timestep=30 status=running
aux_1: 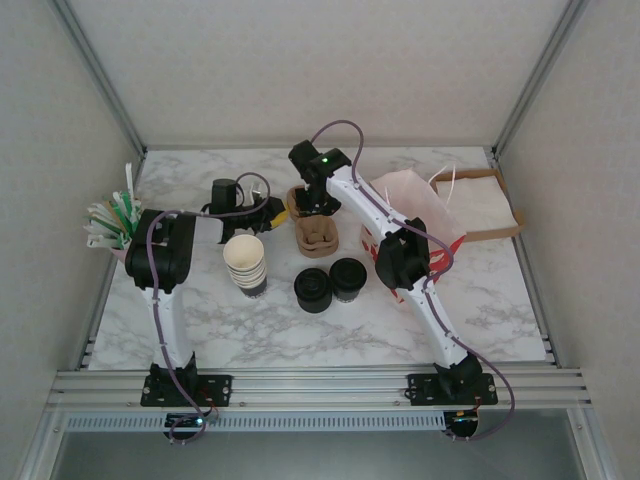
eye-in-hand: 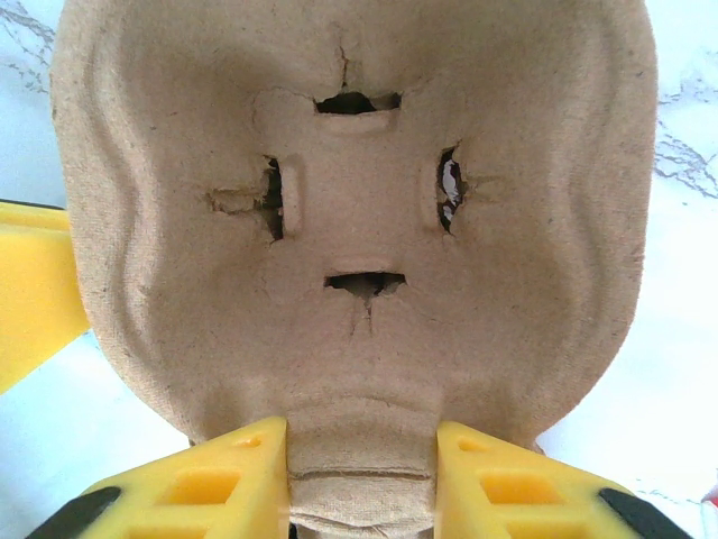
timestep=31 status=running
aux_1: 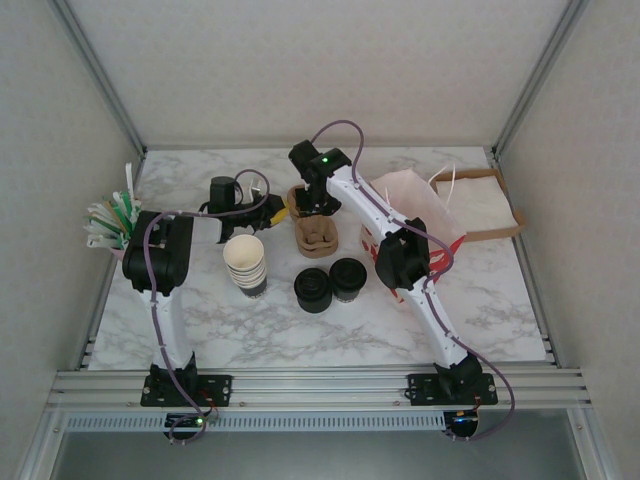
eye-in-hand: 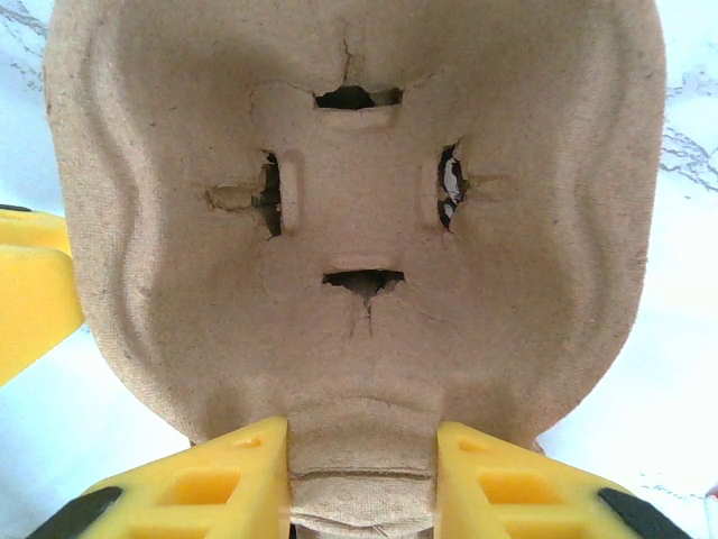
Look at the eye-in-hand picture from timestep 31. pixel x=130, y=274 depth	8.2 cm.
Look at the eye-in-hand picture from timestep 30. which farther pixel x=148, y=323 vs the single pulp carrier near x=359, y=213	The single pulp carrier near x=359, y=213.
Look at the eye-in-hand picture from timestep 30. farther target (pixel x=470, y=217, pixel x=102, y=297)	Pixel x=470, y=217.
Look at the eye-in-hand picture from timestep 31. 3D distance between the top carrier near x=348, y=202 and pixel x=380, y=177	1.0 cm.
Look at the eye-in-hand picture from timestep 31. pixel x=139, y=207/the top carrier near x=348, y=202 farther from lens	The top carrier near x=348, y=202.
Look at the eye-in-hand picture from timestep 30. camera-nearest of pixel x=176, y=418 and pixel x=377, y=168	Pixel x=176, y=418.
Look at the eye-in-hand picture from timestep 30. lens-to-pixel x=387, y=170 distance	11.9 cm.
